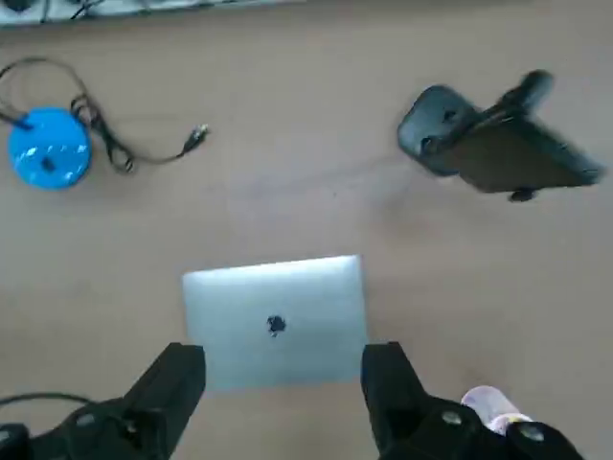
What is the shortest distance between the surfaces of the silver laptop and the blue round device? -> Around 0.243 m.
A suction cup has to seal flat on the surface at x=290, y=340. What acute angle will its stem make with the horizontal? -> Around 89 deg.
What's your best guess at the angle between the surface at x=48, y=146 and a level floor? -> Around 2 deg.
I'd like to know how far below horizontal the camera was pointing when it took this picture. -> Around 87 deg.
